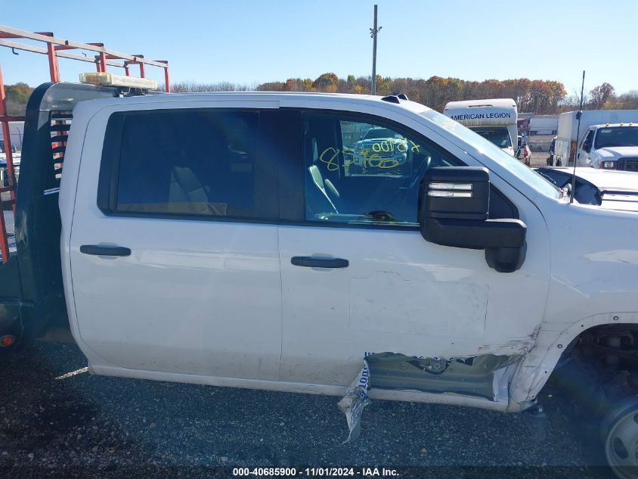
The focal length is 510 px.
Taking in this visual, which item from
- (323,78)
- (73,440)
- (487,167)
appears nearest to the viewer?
(487,167)

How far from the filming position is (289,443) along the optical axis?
122 inches

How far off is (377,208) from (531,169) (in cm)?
105

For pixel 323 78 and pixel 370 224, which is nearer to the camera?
pixel 370 224

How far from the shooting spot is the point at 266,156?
9.08 feet

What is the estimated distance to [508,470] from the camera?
2.86 m

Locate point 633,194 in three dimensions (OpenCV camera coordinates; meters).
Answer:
(1.74, -0.25, 2.84)

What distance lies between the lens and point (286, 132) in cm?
278

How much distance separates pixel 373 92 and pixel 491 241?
68.9 feet

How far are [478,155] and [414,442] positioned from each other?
1.74 meters

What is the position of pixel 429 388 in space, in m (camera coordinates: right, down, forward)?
(0.61, 0.81, 2.80)

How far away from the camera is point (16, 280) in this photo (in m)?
3.10

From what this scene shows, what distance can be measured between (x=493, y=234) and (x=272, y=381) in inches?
58.2

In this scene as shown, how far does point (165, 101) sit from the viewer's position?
2.94 meters

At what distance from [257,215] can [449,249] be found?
101cm

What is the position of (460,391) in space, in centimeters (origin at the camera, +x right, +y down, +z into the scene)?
(76, 82, 275)

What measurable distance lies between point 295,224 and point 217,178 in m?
0.57

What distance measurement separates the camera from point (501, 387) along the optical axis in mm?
2712

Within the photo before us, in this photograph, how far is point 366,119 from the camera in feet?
9.04

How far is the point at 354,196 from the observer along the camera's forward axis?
331cm

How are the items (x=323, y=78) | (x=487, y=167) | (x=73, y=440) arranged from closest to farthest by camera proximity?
(x=487, y=167) < (x=73, y=440) < (x=323, y=78)

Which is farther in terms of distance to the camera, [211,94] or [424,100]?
[424,100]

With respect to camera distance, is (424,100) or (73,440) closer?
(73,440)
